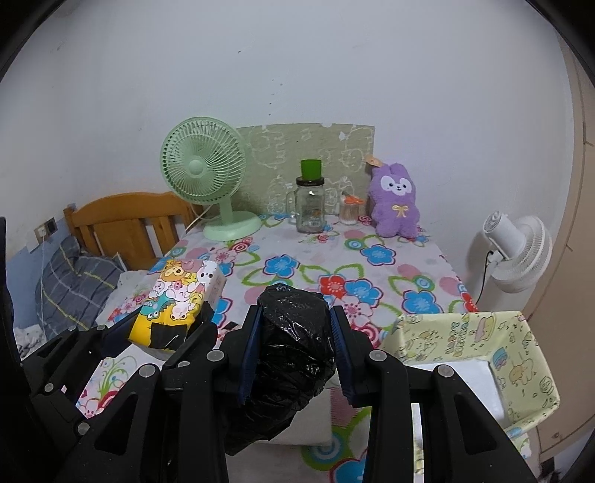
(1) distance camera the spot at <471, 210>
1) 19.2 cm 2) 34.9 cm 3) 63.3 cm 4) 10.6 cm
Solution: 3)
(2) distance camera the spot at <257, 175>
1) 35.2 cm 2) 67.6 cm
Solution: 2)
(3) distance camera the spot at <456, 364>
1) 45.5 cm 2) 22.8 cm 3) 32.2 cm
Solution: 2)
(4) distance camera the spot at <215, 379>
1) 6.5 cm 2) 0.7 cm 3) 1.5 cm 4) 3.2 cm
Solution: 1)
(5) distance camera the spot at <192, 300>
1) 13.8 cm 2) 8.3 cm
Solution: 1)
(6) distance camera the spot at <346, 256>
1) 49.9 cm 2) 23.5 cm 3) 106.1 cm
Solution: 1)
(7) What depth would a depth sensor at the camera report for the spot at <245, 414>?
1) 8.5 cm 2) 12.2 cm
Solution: 1)
